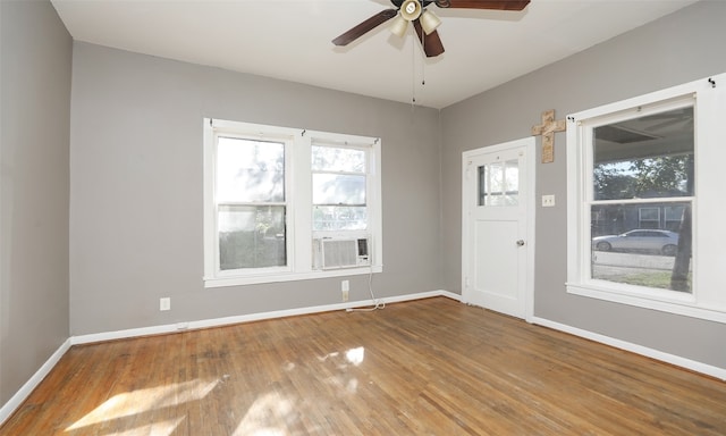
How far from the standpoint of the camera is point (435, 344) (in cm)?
310

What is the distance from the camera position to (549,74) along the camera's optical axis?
3549mm

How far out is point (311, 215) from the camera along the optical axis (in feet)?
13.4

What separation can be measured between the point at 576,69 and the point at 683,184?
1.42 metres

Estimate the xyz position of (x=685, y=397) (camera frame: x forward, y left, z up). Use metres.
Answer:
(2.17, -2.07, -1.15)

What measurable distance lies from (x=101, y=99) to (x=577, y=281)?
16.0 feet

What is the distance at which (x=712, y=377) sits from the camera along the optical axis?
2.42 metres

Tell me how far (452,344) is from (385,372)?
87cm

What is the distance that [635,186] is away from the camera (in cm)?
296

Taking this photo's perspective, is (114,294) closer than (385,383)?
No

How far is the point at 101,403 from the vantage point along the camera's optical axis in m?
2.12

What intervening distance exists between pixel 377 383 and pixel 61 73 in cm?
353

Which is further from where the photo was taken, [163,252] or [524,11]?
[163,252]

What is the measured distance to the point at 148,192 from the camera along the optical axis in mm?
3307

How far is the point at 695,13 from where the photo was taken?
2.53 m

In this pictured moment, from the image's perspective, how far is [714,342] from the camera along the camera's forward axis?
2447 mm

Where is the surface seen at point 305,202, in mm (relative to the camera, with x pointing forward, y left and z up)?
(4051, 688, 184)

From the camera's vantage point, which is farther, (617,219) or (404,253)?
(404,253)

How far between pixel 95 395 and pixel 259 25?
298 centimetres

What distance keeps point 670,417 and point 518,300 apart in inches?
75.5

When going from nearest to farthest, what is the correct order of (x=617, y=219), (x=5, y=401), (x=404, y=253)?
1. (x=5, y=401)
2. (x=617, y=219)
3. (x=404, y=253)

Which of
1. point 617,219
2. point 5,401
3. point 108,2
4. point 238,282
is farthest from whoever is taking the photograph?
point 238,282

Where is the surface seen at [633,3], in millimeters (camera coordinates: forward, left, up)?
(2561, -2052, 1622)
